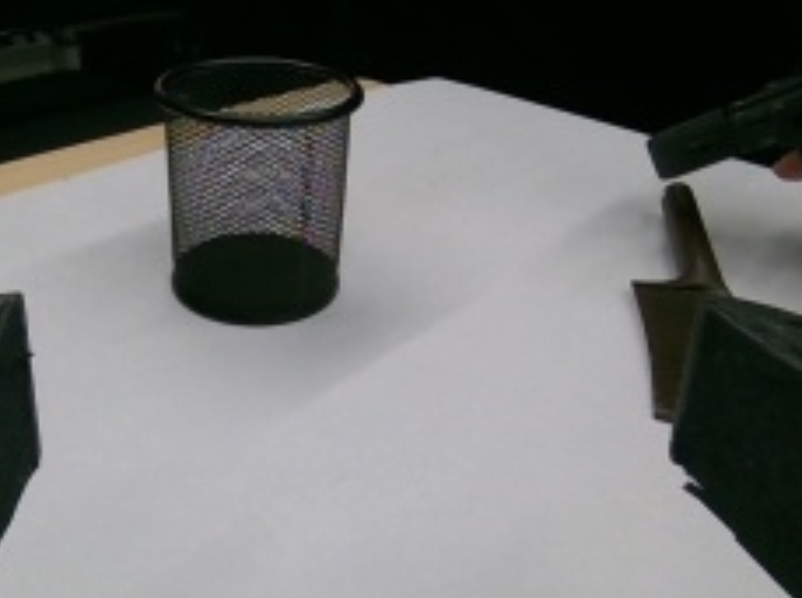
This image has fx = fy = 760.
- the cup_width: 7.7cm.
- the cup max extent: 12.9cm.
